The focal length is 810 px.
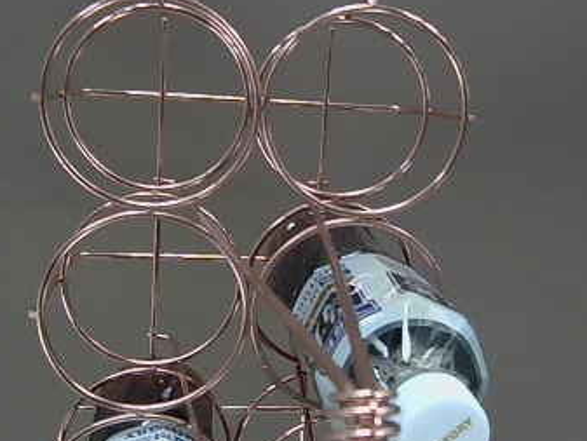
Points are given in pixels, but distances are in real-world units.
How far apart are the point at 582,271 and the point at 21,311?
41.3cm

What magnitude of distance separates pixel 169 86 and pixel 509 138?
24.9 cm

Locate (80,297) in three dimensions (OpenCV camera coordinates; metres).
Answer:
(-0.146, 0.053, 0.556)

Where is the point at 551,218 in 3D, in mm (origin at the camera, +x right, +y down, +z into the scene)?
(193, -1, 609)

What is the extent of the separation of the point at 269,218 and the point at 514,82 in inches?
8.04

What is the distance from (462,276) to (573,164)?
118mm

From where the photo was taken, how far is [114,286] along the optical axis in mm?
560

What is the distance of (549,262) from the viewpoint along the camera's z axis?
61.0cm

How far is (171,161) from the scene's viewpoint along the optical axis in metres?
0.56

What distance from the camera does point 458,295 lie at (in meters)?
0.60

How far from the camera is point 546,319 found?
0.61 metres

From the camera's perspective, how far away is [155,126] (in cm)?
55.2

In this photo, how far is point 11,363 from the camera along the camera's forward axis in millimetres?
580

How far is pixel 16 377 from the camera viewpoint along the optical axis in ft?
1.91

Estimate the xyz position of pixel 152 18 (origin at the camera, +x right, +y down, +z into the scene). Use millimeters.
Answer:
(-95, -136, 546)

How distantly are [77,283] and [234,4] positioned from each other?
221 millimetres

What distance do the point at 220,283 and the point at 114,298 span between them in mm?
74

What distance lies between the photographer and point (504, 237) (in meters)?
0.61
